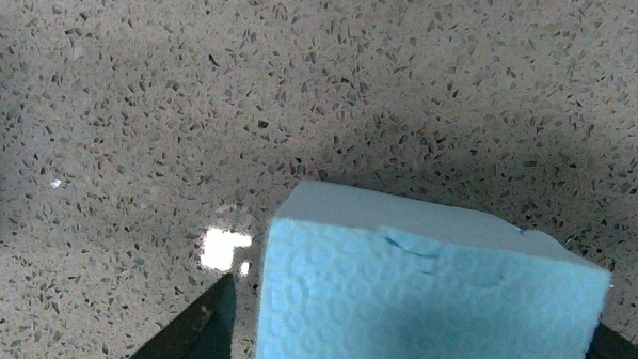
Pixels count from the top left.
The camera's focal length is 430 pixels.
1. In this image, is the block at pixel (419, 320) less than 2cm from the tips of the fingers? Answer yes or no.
no
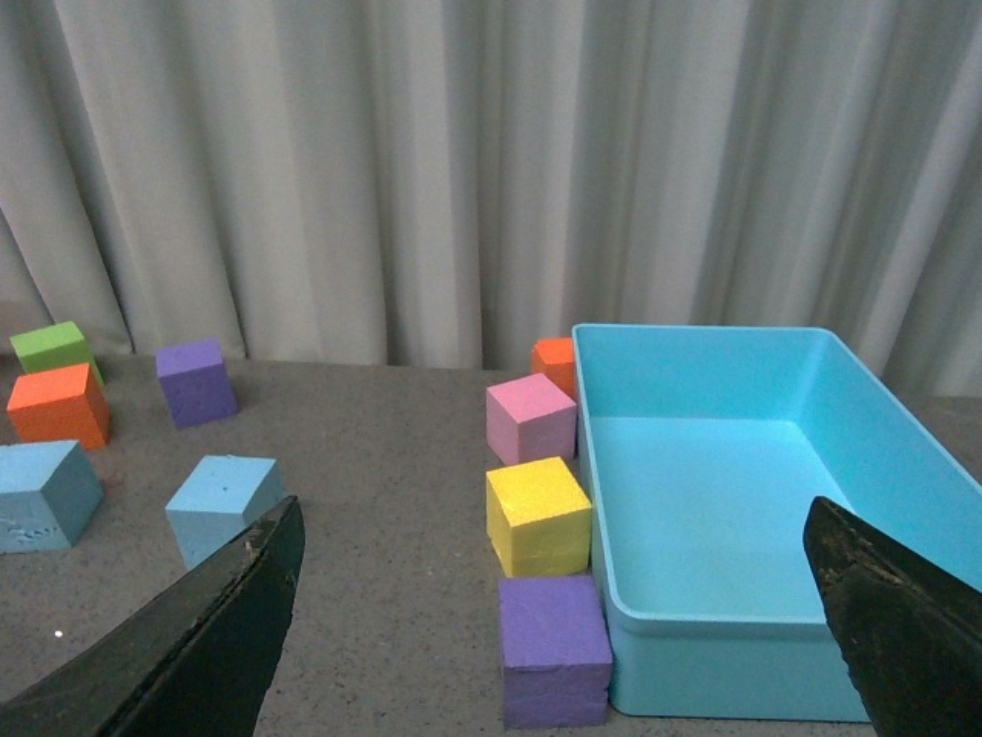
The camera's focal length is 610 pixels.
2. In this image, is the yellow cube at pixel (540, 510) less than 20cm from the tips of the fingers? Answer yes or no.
no
